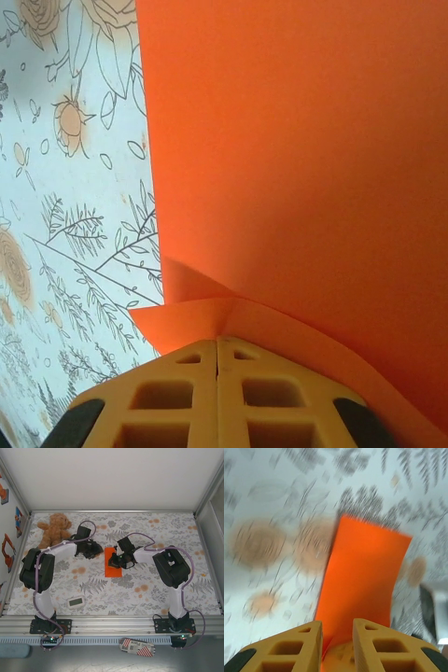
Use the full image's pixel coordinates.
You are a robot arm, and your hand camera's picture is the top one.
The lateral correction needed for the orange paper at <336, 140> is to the right.
